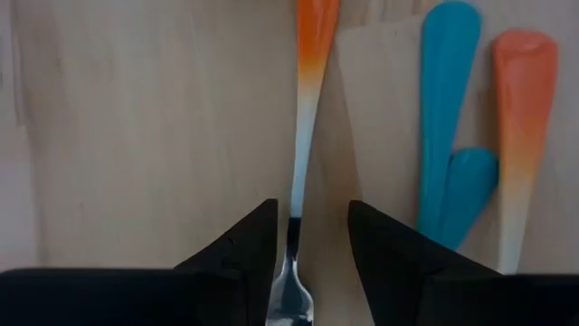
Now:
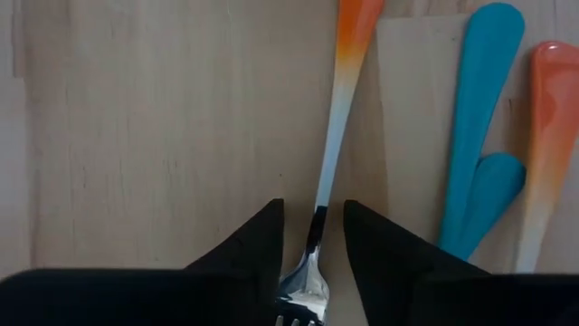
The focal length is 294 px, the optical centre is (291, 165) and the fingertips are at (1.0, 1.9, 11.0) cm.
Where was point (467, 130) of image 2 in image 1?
[435, 128]
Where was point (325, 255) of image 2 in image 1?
[303, 266]
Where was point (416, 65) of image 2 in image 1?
[378, 69]
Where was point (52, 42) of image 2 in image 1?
[47, 90]
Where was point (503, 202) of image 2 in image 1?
[481, 198]
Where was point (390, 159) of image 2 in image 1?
[361, 164]
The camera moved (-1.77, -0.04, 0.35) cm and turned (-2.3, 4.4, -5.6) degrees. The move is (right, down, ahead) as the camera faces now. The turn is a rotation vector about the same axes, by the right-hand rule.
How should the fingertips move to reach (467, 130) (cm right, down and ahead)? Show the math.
Same point in image 1: (435, 128)
Lens distortion: small
Without the rotation = (435, 128) rotated by (2.3, -4.4, 5.6) degrees = (412, 130)
Parallax in x = 412 - 467 = -55 px
Pixels from centre = 412 - 291 = 121 px
Depth = (focal length * move right - pixels from centre * move ahead) / parallax = (294 * (-1.77) - 121 * 0.35) / (-55) = (-520.38 - 42.35) / (-55) = -562.73 / (-55) = 10.2 cm
Right of the camera = (x - centre x) * depth / focal length = (467 - 291) * 10.2 / 294 = 6.1 cm
Down from the camera = (y - centre y) * depth / focal length = (130 - 165) * 10.2 / 294 = -1.2 cm
Offset = (right, down, depth) - fingertips = (6.1, -1.2, 10.2) - (1.0, 1.9, 11.0) = (5.1, -3.1, -0.8) cm
Between the fingers? no
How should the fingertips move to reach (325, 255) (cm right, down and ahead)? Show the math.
Same point in image 1: (303, 266)
Lens distortion: small
Without the rotation = (303, 266) rotated by (2.3, -4.4, 5.6) degrees = (271, 253)
Parallax in x = 271 - 325 = -54 px
Pixels from centre = 271 - 291 = -20 px
Depth = (focal length * move right - pixels from centre * move ahead) / parallax = (294 * (-1.77) - (-20) * 0.35) / (-54) = (-520.38 - (-7)) / (-54) = -513.38 / (-54) = 9.5 cm
Right of the camera = (x - centre x) * depth / focal length = (325 - 291) * 9.5 / 294 = 1.1 cm
Down from the camera = (y - centre y) * depth / focal length = (255 - 165) * 9.5 / 294 = 2.9 cm
Offset = (right, down, depth) - fingertips = (1.1, 2.9, 9.5) - (1.0, 1.9, 11.0) = (0.1, 1.0, -1.5) cm
Between the fingers? yes
